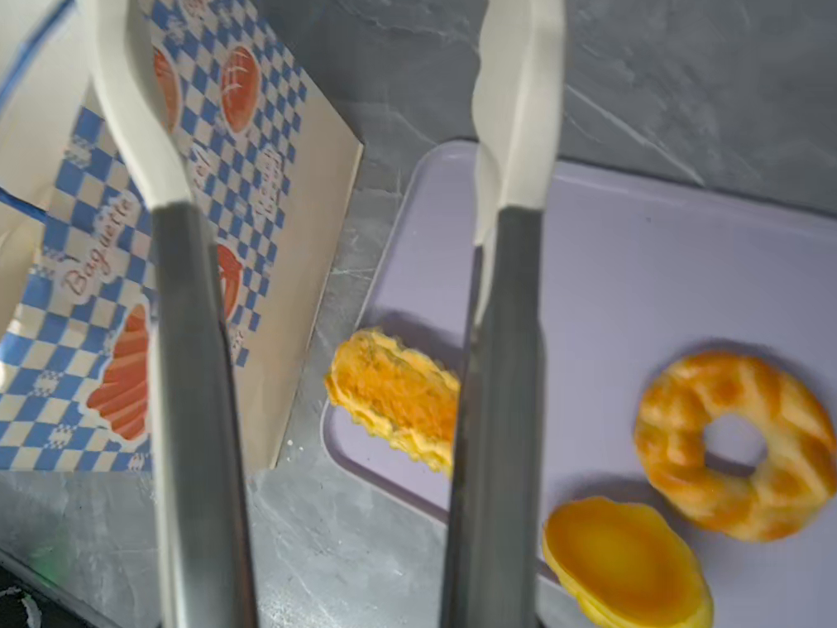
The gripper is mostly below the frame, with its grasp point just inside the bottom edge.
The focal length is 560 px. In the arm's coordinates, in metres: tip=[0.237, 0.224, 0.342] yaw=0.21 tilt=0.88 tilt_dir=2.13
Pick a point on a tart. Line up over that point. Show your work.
Tart: pixel (625, 570)
Where the gripper would land: (526, 520)
Error right in the image ≈ 0.055 m
Error up in the image ≈ -0.022 m
Image right, in the arm's axes = (cos(yaw), sin(yaw)) = (cos(0.21), sin(0.21)) = (0.978, 0.208)
Image up, in the arm's axes = (-sin(yaw), cos(yaw)) = (-0.208, 0.978)
Move = error right × image right + error up × image up = 0.055 × (0.978, 0.208) + (-0.022) × (-0.208, 0.978) = (0.058, -0.010) m
Target = tip + move = (0.237, 0.224) + (0.058, -0.010) = (0.295, 0.214) m
Distance to move = √(0.058² + (-0.010)²) = 0.059 m
Lined up before the move (within 0.02 m)? 0.059 ≥ 0.02, so no
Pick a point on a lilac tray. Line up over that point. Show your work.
Lilac tray: pixel (805, 268)
Where the gripper would land: (526, 520)
Error right in the image ≈ 0.191 m
Error up in the image ≈ 0.144 m
Image right, in the arm's axes = (cos(yaw), sin(yaw)) = (cos(0.21), sin(0.21)) = (0.978, 0.208)
Image up, in the arm's axes = (-sin(yaw), cos(yaw)) = (-0.208, 0.978)
Move = error right × image right + error up × image up = 0.191 × (0.978, 0.208) + 0.144 × (-0.208, 0.978) = (0.157, 0.181) m
Target = tip + move = (0.237, 0.224) + (0.157, 0.181) = (0.394, 0.405) m
Distance to move = √(0.157² + 0.181²) = 0.240 m
Lined up before the move (within 0.02 m)? 0.240 ≥ 0.02, so no
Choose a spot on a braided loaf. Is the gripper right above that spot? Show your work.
Braided loaf: pixel (394, 406)
Where the gripper would land: (526, 520)
Error right in the image ≈ -0.077 m
Error up in the image ≈ 0.072 m
Image right, in the arm's axes = (cos(yaw), sin(yaw)) = (cos(0.21), sin(0.21)) = (0.978, 0.208)
Image up, in the arm's axes = (-sin(yaw), cos(yaw)) = (-0.208, 0.978)
Move = error right × image right + error up × image up = -0.077 × (0.978, 0.208) + 0.072 × (-0.208, 0.978) = (-0.090, 0.054) m
Target = tip + move = (0.237, 0.224) + (-0.090, 0.054) = (0.147, 0.278) m
Distance to move = √((-0.090)² + 0.054²) = 0.105 m
Lined up (within 0.02 m)? 0.105 ≥ 0.02, so no
